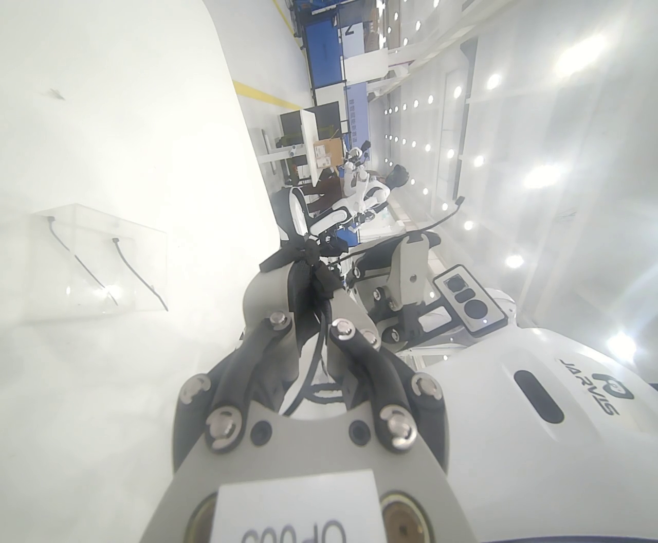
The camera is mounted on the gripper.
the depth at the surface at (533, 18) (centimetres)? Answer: 318.8
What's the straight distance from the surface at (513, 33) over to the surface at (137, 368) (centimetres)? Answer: 588.8
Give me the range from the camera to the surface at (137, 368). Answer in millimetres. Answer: 260
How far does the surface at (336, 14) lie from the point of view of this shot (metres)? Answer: 4.639
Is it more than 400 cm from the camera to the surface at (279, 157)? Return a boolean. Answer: False
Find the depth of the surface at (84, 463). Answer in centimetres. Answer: 20.3
